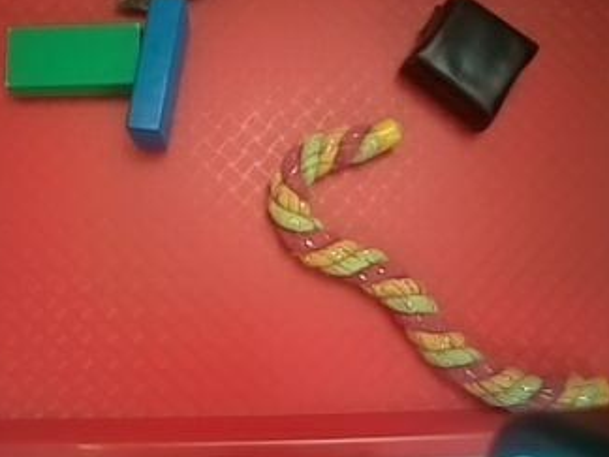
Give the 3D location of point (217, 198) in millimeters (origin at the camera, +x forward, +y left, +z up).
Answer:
(277, 39, 14)

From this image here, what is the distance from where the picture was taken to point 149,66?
25.6 centimetres

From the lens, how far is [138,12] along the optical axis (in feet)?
0.945

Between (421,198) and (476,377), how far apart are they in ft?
0.271

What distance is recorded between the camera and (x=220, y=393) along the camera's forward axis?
0.870 feet

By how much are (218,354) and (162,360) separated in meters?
0.025

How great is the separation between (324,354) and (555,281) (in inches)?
4.39

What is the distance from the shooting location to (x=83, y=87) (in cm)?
27.0

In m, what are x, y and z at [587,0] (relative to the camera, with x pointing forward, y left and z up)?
(0.312, -0.139, 0.112)

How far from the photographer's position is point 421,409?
0.898 ft

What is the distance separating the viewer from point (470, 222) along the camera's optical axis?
288 mm

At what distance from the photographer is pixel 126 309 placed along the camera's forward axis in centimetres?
26.6

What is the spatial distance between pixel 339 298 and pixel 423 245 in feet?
0.149

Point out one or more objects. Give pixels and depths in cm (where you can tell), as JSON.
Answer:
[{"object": "green block", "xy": [72, 57], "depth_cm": 26.9}, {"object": "braided multicoloured rope", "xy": [388, 277]}, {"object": "blue block", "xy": [156, 70], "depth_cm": 25.6}, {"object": "black rounded block", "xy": [470, 57], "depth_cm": 27.6}]

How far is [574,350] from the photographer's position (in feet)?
0.935
